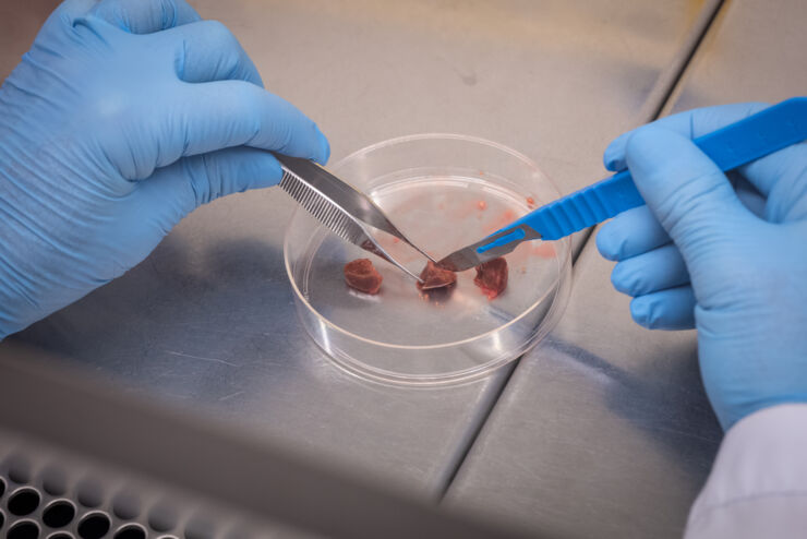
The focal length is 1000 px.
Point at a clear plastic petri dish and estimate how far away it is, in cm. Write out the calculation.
Position in the image: (441, 226)
Edges: (318, 344), (550, 182)
Apparent span = √((550 − 318)² + (344 − 182)²) = 283 px
True span ≈ 8.7 cm
Distance = focal length × true span ÷ apparent span = 1000 × 8.7 ÷ 283 = 30.7 cm
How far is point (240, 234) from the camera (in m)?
0.32
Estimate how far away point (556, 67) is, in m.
0.37
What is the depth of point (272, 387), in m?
0.28
